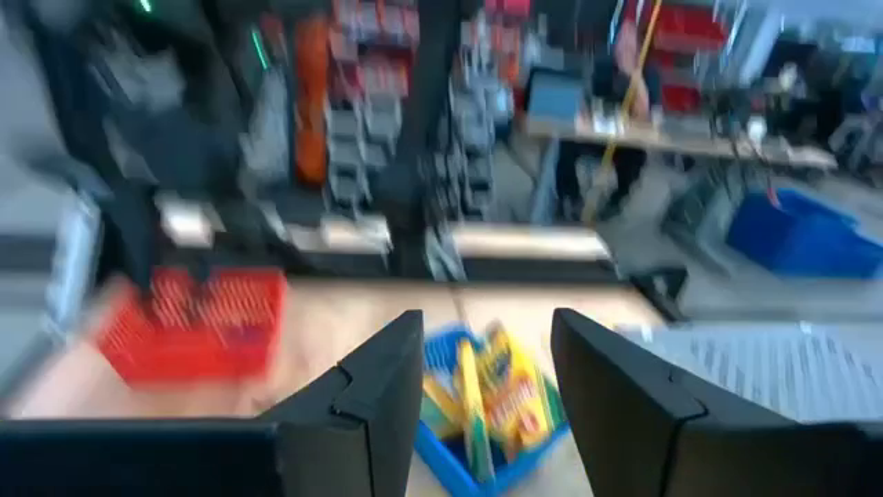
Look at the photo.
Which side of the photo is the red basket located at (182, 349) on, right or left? left
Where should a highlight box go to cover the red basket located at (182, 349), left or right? left
